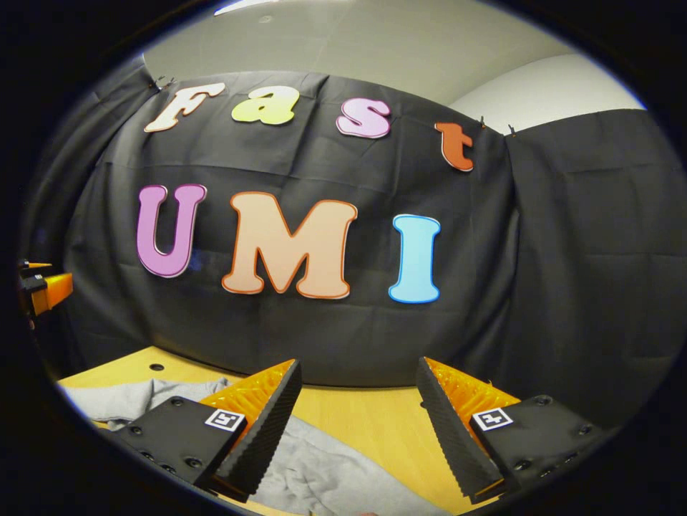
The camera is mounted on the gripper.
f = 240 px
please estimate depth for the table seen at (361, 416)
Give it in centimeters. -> 46 cm
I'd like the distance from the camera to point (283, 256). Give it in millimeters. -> 650 mm
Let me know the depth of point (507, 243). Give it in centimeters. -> 77 cm
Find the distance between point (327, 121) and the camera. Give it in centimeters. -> 73 cm
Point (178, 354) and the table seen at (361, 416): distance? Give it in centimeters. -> 66 cm
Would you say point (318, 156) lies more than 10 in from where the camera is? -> Yes
